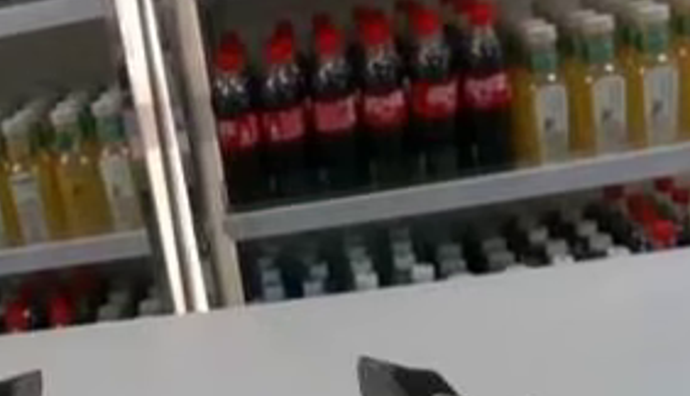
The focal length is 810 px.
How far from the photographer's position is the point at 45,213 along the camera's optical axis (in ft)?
3.900

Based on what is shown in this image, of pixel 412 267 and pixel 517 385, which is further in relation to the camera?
pixel 412 267

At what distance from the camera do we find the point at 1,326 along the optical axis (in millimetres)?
1290

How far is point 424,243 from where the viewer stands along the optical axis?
4.619 ft

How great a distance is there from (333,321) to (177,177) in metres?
0.500

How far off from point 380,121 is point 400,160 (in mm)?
66

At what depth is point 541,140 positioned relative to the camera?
120.7cm

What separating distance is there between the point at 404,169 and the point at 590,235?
0.310 metres

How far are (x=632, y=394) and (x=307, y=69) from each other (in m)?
0.810

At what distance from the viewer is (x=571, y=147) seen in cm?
123.0

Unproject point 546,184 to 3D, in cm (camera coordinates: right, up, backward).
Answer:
(27.1, 1.8, -120.4)

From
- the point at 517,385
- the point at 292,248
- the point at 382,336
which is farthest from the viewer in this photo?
the point at 292,248

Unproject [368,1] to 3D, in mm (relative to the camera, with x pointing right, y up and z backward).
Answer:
(34, 342, -1455)

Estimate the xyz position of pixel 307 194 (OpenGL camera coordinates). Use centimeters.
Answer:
(-6.1, 0.5, -122.2)

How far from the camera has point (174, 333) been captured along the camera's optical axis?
647 mm

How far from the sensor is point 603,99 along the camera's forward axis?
1.195m

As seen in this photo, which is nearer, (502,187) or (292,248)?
(502,187)

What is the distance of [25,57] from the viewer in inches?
56.02

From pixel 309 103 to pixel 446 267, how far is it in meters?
0.328

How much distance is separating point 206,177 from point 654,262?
0.652 m

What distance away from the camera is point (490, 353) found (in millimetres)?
569

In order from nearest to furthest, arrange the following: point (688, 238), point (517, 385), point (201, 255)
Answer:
point (517, 385)
point (201, 255)
point (688, 238)
